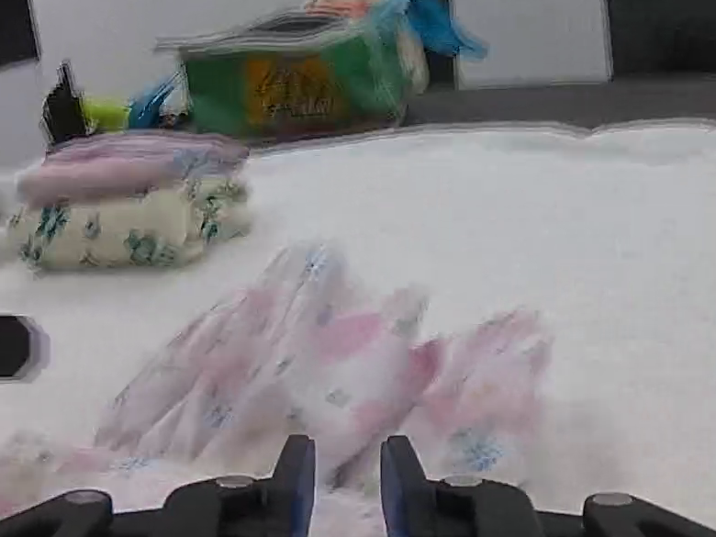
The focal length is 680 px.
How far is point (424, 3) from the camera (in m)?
0.82
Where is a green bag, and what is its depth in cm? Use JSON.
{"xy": [296, 72], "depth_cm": 78.7}
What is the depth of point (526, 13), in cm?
239.0
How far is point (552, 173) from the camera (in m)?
0.52
